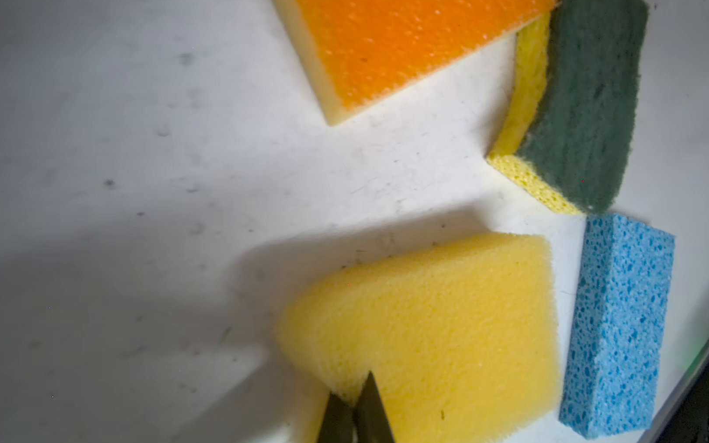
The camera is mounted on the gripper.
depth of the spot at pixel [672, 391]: 0.241m
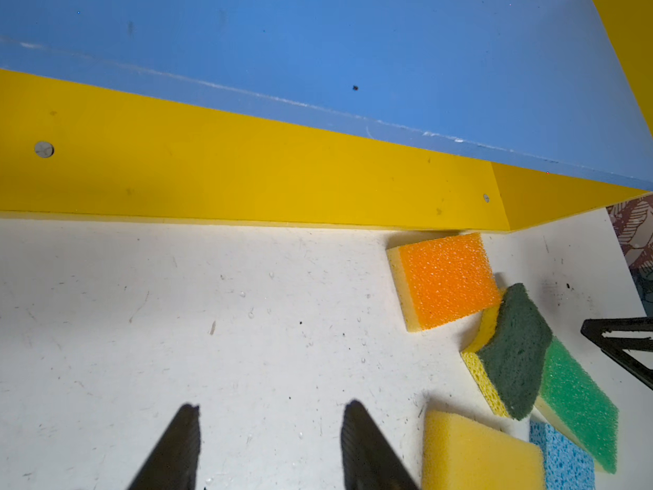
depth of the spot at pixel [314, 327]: 0.276m
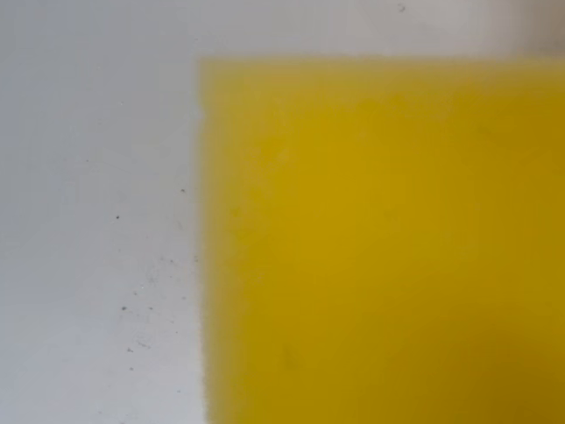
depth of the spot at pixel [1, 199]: 0.260m
